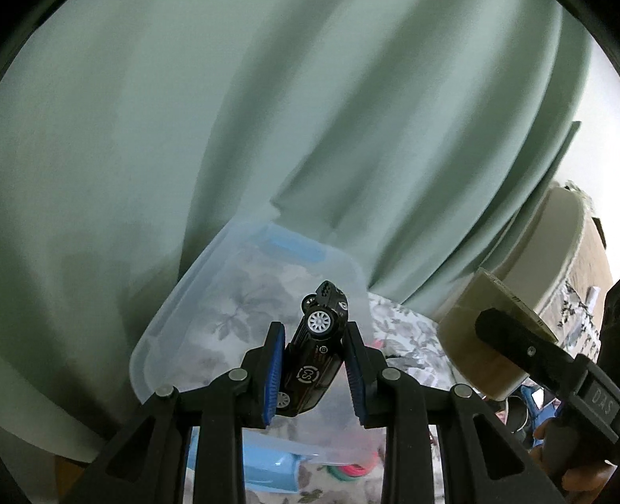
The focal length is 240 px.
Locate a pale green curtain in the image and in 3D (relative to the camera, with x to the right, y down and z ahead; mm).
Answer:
(272, 112), at (-62, -236, 357)

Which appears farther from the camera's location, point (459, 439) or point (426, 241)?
point (426, 241)

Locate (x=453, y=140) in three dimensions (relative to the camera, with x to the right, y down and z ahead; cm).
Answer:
(30.5, -24.4, 41.3)

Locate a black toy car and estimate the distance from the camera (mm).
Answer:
[316, 350], 104 mm

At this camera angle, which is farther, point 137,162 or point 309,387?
point 137,162

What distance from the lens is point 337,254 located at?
40.2 cm

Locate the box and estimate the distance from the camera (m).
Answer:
[193, 311], 0.219 m

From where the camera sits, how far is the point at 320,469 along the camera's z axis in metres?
0.223

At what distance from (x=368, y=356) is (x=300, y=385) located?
0.039 metres

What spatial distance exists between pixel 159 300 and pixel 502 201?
76.3 centimetres

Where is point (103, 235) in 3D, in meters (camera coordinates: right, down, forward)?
(-0.240, -0.024, 0.207)

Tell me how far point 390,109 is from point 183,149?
1.148 feet

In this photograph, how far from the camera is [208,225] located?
1.590ft

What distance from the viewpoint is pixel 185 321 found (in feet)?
0.654

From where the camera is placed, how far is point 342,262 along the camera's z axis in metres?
0.405

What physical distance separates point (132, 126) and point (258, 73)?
239 millimetres

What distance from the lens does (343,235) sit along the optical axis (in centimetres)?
55.0

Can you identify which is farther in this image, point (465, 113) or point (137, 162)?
point (465, 113)

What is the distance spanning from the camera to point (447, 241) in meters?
0.500

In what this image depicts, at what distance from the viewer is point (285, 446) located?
0.475ft

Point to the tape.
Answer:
(480,346)
